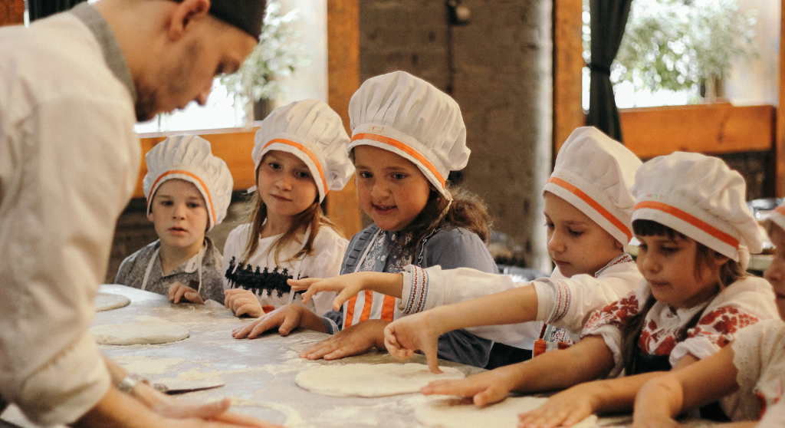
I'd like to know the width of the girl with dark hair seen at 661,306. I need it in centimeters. 29.0
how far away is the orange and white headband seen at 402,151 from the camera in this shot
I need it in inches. 70.7
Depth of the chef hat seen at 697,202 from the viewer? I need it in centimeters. 141.6
